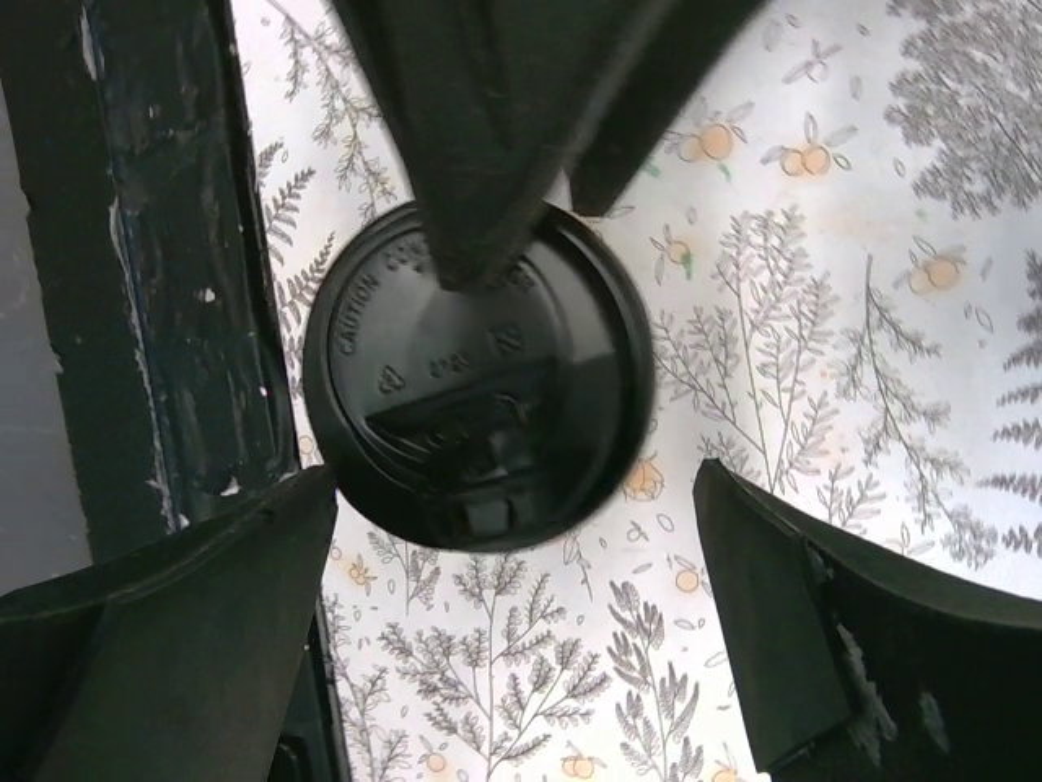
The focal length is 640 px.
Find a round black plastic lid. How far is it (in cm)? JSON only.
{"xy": [479, 416], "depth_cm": 14.5}
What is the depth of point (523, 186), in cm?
12.1
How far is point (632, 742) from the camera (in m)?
0.274
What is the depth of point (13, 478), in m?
0.339
